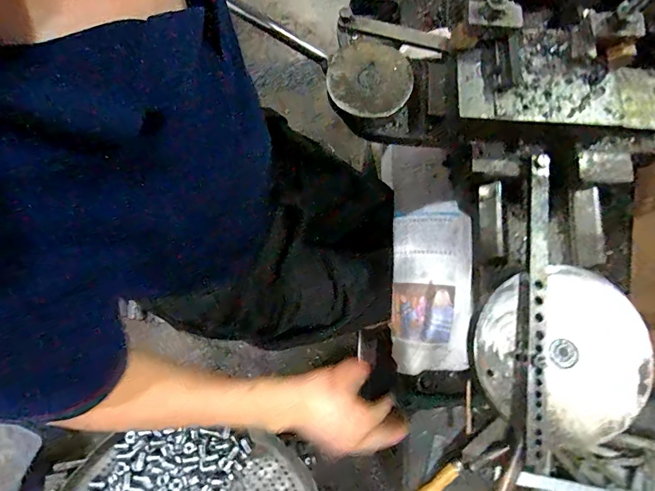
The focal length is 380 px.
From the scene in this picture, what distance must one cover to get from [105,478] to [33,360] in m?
0.39

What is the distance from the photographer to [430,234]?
1.856ft

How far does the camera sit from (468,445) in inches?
20.22

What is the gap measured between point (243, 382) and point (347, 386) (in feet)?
0.35

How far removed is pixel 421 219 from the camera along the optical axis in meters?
0.57

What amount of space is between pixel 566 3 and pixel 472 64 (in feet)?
0.42

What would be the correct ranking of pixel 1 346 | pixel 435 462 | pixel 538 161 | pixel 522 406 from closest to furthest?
pixel 1 346
pixel 522 406
pixel 538 161
pixel 435 462

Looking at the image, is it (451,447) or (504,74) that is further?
(451,447)

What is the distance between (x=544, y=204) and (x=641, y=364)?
0.20 meters

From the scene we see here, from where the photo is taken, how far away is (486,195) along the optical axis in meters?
0.47

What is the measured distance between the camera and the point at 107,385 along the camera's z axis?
0.988 feet

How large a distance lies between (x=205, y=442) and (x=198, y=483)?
0.05 metres

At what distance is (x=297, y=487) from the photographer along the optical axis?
555 millimetres

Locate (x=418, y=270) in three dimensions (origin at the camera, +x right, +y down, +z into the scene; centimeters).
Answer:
(13.3, 3.7, 55.9)

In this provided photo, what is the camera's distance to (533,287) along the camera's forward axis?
16.61 inches

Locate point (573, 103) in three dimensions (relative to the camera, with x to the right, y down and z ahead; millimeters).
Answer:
(263, -153, 415)

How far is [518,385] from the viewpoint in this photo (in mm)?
407

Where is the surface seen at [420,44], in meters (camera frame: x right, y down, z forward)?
(0.111, -0.241, 0.457)

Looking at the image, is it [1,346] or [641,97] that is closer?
[1,346]

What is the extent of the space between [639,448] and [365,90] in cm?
59.4

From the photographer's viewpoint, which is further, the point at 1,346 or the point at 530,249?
the point at 530,249

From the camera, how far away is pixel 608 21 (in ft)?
1.31

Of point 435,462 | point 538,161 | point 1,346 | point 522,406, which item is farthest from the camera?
point 435,462
